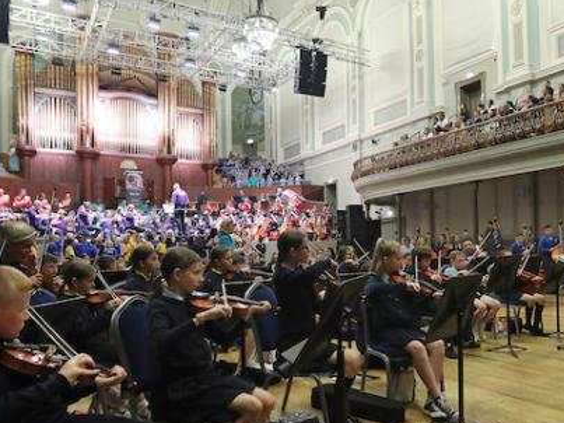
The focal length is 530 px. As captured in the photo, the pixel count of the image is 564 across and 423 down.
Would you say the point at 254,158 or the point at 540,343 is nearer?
the point at 540,343

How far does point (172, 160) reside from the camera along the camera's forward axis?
2512 cm

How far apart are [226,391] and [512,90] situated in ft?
44.3

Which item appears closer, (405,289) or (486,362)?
(405,289)

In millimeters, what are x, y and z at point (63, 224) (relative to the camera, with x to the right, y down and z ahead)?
(-5155, 381, 14070)

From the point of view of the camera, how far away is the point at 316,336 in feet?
7.25

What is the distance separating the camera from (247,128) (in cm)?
2847

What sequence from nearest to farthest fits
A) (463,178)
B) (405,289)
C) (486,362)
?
(405,289) → (486,362) → (463,178)

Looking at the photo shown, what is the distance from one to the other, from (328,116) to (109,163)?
31.4 ft

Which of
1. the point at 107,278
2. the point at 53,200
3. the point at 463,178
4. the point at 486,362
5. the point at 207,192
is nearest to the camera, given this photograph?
the point at 486,362

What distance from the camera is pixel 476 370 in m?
4.60

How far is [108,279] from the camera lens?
736cm

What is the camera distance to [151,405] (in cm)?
260

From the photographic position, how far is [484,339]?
6.03 m

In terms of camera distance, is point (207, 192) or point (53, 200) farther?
point (207, 192)

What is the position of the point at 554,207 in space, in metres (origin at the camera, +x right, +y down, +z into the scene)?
(7.09, -0.12, 12.91)

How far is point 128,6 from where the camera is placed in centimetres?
1682

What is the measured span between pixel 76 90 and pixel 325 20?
424 inches

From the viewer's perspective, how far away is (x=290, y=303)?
3.63 meters

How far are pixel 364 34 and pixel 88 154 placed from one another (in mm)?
12297

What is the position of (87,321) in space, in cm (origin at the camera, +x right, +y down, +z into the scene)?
(-125, 74, 375)

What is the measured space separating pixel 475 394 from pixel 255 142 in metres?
25.3

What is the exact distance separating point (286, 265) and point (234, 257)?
7.84 feet
